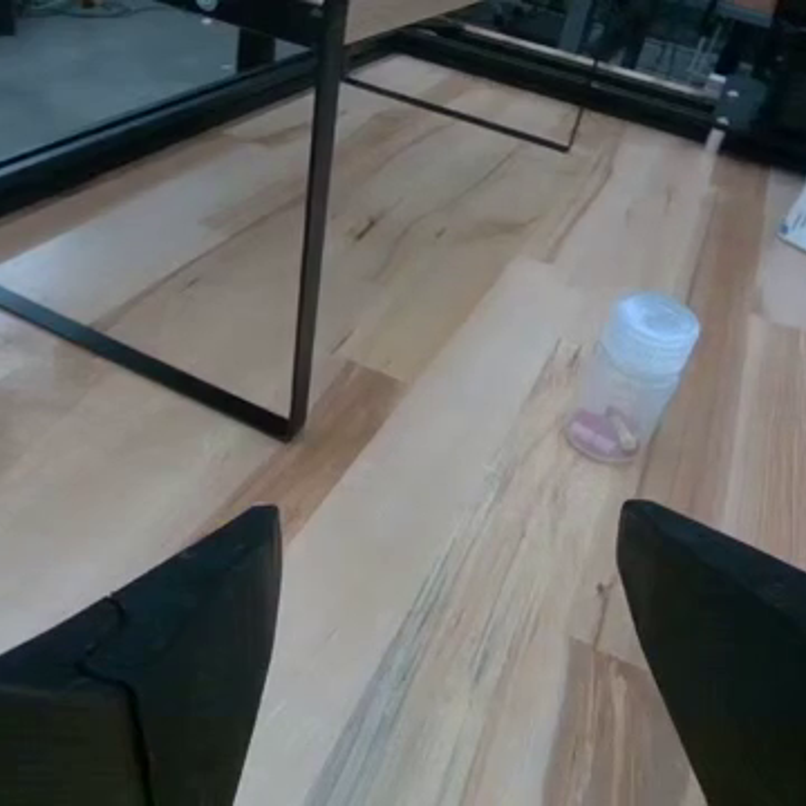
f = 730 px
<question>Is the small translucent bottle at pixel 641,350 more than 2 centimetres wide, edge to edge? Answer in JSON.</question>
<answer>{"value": true}</answer>
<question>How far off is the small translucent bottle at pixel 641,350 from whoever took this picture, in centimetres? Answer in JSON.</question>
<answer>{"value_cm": 26.0}</answer>
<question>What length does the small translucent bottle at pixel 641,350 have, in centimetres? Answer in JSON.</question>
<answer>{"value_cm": 6.8}</answer>
